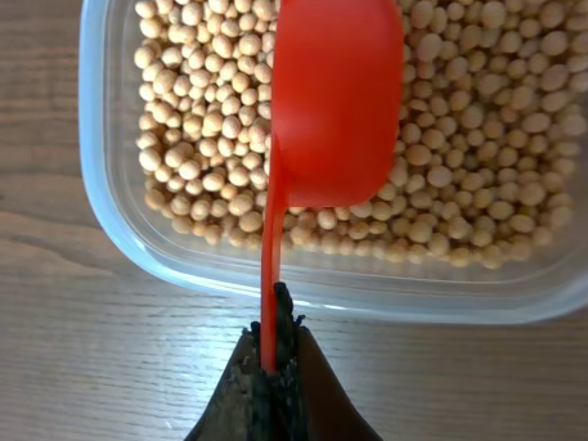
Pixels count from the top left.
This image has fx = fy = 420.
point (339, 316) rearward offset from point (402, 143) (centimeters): 6.0
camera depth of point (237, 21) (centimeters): 12.8
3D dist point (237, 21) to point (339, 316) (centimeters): 13.3
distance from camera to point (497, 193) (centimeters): 13.6
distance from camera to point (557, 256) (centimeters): 12.3
